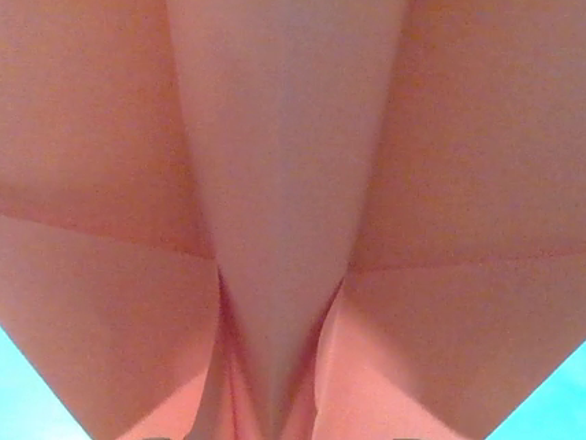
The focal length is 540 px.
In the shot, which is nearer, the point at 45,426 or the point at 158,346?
the point at 158,346

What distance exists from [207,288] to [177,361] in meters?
0.013

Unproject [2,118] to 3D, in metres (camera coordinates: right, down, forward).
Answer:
(-0.040, -0.014, 0.074)

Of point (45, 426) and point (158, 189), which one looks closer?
point (158, 189)

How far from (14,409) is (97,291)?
65mm

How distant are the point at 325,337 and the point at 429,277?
1.7 cm

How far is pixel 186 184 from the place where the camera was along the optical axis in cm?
7.6

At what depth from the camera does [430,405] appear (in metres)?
0.082

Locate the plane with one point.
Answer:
[279, 133]

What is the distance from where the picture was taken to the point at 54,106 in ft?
0.244

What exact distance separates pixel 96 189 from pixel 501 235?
5.8cm

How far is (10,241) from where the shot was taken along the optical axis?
0.076 metres

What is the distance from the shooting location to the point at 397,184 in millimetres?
75

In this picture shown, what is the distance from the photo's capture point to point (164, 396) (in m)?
0.082

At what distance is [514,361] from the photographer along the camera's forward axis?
83mm

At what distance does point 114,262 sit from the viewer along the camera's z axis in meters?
0.078

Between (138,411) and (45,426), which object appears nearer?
(138,411)

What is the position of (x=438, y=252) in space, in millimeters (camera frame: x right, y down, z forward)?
(21, 5, 77)
